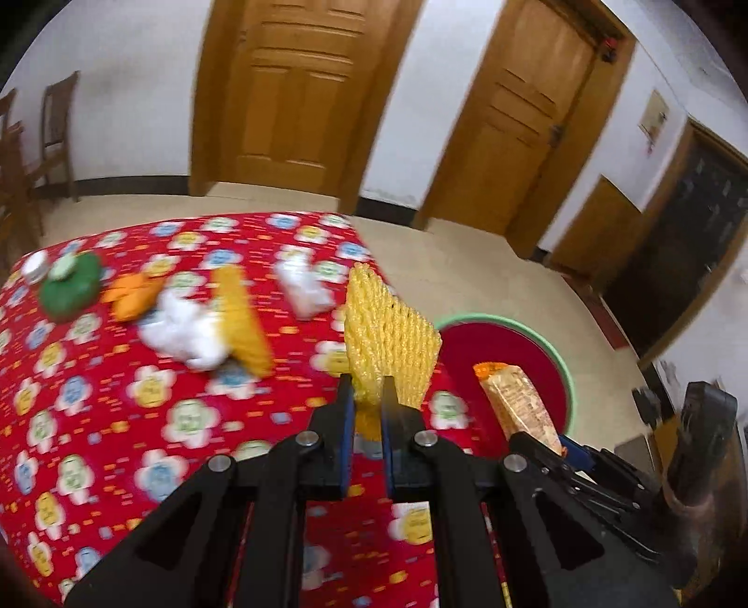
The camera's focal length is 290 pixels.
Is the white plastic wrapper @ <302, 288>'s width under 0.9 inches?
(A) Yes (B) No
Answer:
B
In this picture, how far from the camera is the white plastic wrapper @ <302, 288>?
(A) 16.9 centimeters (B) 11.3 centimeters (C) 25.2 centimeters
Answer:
C
